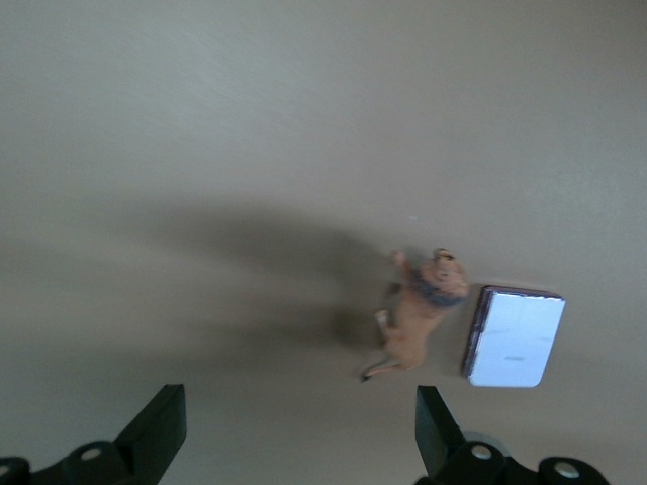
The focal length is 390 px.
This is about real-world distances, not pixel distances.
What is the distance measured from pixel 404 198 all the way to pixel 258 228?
0.114 metres

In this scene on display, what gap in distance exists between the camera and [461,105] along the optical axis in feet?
0.967

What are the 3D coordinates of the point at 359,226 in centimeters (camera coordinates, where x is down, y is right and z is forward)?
(-1.5, 2.5, 30.2)

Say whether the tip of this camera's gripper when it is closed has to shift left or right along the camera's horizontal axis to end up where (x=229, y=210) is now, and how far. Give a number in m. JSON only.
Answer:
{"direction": "left", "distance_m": 0.059}

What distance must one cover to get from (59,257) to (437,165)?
0.919ft

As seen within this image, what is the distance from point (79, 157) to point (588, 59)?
382 millimetres

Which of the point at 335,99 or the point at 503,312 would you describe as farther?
the point at 503,312

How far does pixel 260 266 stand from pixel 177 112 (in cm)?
12.0

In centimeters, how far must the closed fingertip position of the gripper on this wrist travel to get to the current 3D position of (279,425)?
19.1

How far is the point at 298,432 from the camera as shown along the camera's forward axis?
336 millimetres

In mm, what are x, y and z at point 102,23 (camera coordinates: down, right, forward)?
(-138, -138, 239)

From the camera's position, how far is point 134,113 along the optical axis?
0.835 ft

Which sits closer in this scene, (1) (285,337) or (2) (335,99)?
(2) (335,99)

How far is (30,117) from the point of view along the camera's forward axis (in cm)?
24.4

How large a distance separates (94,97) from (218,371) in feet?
0.697

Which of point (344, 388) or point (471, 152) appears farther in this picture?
point (344, 388)

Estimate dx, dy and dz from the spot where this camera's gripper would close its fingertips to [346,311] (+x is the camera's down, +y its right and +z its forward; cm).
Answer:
(-1.0, 2.6, 15.3)

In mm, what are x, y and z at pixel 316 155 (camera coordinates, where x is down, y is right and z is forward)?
(-66, -7, 283)

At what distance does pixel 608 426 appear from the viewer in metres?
0.404

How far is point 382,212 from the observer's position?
0.994 ft

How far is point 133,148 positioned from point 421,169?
0.205 m

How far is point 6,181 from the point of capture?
0.250 metres

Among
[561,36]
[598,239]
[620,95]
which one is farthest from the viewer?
[598,239]

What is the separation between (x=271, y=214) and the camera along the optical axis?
287 millimetres

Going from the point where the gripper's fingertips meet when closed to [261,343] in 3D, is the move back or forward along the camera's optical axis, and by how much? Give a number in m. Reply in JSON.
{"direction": "forward", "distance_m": 0.145}

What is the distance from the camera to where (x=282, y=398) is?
1.065ft

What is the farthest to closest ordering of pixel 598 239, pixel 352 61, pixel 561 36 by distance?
pixel 598 239, pixel 561 36, pixel 352 61
